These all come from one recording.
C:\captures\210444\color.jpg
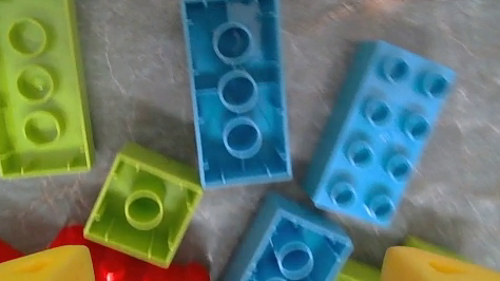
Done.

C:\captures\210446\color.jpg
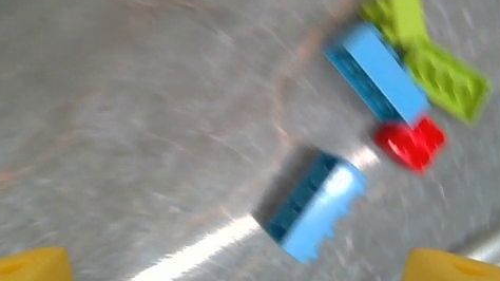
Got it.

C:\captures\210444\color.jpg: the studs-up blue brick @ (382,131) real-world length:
2.5 inches
